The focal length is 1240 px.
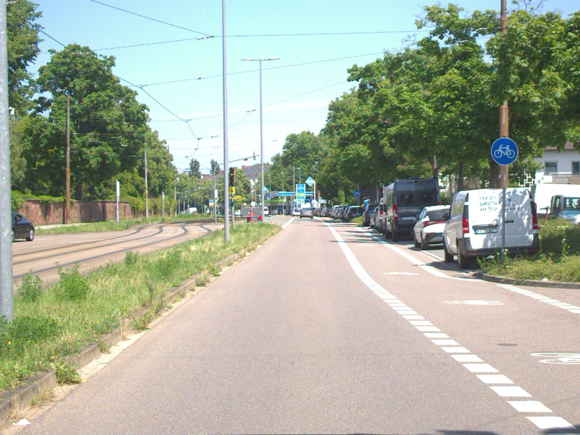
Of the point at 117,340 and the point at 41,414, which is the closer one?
the point at 41,414

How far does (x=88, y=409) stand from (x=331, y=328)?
6.38 m

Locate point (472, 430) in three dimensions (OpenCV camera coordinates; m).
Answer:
(1.26, 1.46, 8.57)

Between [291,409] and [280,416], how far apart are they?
508 mm

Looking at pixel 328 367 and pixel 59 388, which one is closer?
pixel 59 388

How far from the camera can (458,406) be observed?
31.5ft

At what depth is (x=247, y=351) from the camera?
42.4ft

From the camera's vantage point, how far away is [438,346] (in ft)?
44.2

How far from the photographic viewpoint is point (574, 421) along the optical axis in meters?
9.06

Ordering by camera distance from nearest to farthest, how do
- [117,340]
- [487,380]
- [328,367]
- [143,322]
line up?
[487,380]
[328,367]
[117,340]
[143,322]

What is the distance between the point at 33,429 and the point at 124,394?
158cm

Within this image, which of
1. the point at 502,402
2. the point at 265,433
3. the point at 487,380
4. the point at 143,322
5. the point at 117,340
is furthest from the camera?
the point at 143,322

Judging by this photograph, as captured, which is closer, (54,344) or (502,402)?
(502,402)

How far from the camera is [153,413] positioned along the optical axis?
9110 mm

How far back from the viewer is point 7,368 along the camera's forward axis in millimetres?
10206

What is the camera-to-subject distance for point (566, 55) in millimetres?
27709

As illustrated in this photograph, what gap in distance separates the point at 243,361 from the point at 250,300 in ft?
23.1

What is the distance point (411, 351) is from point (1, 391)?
524 centimetres

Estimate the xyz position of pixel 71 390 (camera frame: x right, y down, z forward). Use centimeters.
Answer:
(-178, 140, 1015)

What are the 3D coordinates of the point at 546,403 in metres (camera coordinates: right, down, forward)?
(2.03, 1.46, 9.79)

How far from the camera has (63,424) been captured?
28.4ft

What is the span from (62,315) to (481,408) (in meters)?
6.46

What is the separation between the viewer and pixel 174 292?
18.8 metres
